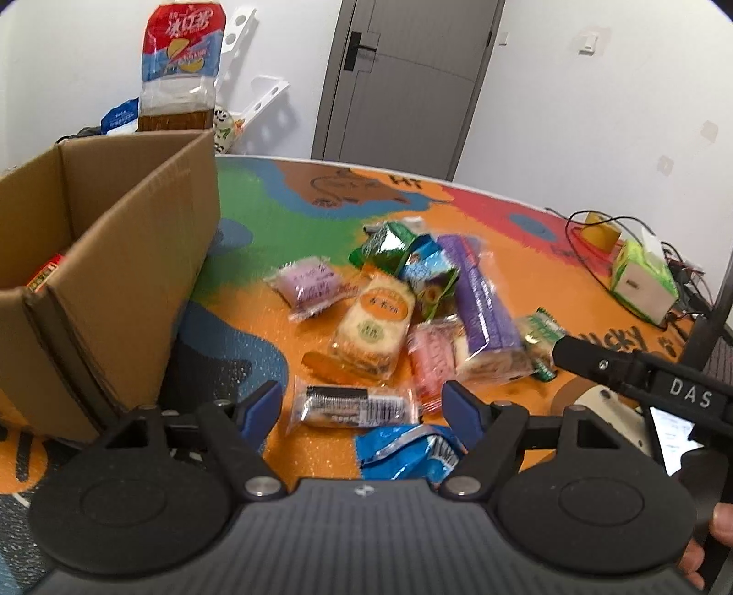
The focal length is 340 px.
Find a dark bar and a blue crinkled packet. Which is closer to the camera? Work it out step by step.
Dark bar: pixel (350, 407), depth ≈ 16.0 cm
Blue crinkled packet: pixel (407, 450), depth ≈ 13.9 cm
Compare the depths: 13.9 < 16.0
Closer to the camera: blue crinkled packet
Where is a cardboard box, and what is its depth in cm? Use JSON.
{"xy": [114, 284], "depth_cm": 9.5}
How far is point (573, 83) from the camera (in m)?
0.913
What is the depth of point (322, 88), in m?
1.523
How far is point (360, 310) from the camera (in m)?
0.204
